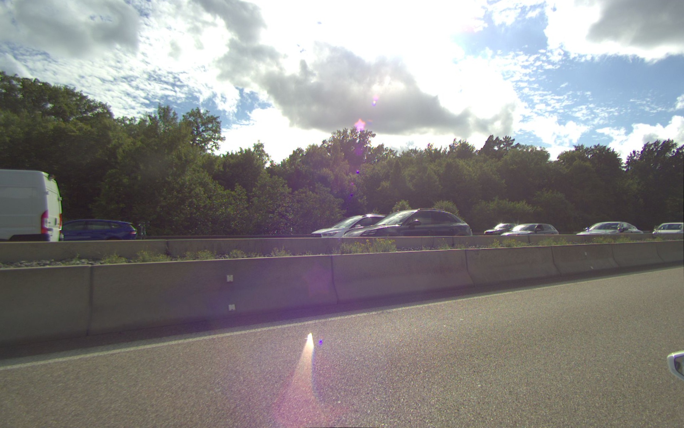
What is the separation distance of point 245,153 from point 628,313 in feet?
151

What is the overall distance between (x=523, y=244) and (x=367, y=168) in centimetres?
5172

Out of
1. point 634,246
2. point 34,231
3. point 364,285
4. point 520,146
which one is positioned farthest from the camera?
point 520,146

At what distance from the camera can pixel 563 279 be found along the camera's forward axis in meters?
8.69

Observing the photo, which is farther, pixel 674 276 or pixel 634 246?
pixel 634 246

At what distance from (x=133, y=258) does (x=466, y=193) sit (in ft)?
212

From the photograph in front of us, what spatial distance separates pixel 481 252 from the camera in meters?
8.36

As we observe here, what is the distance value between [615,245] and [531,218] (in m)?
51.0

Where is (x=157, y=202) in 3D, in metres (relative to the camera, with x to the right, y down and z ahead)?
(-15.57, -1.12, 29.20)

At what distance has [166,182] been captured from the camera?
94.9 feet

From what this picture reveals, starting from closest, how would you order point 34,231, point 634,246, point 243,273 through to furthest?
point 243,273 → point 34,231 → point 634,246

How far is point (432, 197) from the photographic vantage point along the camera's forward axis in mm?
58479

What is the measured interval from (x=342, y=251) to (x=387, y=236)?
2139mm

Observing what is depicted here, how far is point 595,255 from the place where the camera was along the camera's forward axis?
1120cm

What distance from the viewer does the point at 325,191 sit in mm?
37488

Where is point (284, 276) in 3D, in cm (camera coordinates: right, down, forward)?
(-99, 96, 578)

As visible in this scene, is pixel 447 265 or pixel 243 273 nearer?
pixel 243 273

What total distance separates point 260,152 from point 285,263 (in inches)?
1928

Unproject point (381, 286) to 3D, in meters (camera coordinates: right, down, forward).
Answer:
(0.68, 1.27, 6.61)

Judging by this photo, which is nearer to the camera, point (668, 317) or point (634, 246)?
point (668, 317)

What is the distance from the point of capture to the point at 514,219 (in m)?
55.8

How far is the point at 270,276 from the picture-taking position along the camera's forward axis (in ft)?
18.6

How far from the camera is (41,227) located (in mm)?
8996
